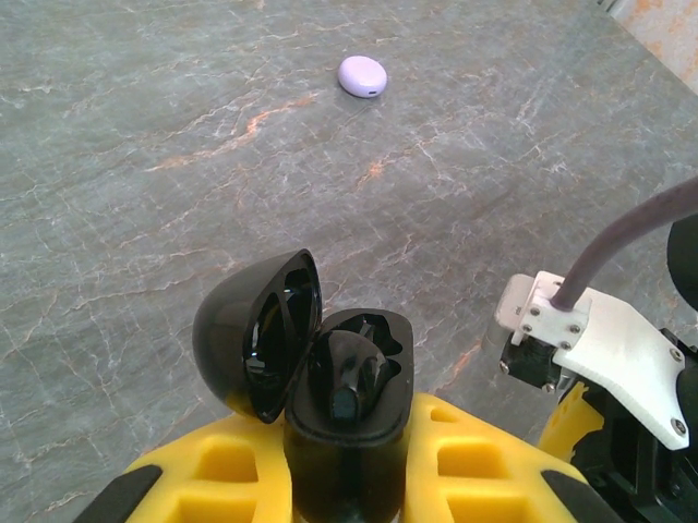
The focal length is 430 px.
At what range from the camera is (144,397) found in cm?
23.9

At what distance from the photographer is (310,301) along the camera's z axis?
96mm

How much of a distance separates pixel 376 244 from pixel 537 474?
27.8cm

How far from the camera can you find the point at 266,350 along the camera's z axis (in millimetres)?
73

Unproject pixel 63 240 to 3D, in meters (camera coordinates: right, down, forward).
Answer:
(-0.182, -0.014, 0.277)

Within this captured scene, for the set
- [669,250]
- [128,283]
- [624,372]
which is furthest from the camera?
[128,283]

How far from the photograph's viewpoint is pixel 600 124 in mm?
509

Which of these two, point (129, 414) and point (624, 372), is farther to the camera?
point (129, 414)

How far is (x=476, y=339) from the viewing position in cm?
31.0

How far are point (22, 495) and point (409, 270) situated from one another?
0.858 feet

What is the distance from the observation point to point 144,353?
0.827 feet

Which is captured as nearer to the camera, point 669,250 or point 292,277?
point 292,277

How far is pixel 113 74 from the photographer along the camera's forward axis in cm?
36.7

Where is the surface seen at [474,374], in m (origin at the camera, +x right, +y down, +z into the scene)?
(0.090, 0.077, 0.295)

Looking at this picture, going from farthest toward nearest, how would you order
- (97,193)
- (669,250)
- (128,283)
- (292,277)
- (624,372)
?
(97,193)
(128,283)
(624,372)
(669,250)
(292,277)

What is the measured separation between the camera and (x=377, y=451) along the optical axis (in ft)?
0.204

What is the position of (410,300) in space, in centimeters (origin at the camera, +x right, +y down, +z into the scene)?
(4.9, 2.8, 31.5)

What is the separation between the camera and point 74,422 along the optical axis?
22.5 cm

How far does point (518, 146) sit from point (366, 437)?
0.449 m

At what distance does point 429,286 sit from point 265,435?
0.267 meters

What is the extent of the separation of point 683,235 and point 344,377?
0.109m

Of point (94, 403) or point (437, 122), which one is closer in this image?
point (94, 403)

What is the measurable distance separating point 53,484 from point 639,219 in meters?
0.268
